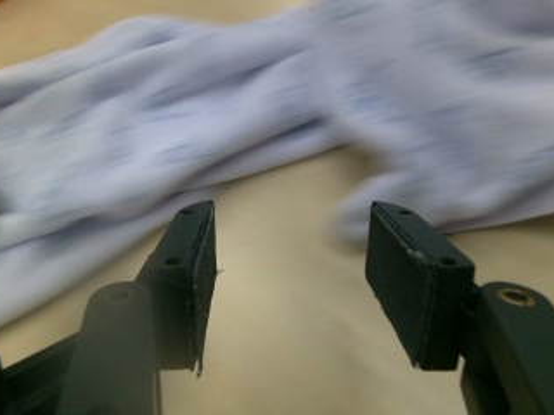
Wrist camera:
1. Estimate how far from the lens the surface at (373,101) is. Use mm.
187 millimeters.
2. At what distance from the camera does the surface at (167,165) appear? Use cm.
18.2 centimeters.
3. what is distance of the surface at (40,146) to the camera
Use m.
0.207 meters.
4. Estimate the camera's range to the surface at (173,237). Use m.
0.082 meters.
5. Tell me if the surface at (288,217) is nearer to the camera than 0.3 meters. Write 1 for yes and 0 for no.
1
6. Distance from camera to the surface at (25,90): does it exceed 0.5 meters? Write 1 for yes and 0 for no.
0
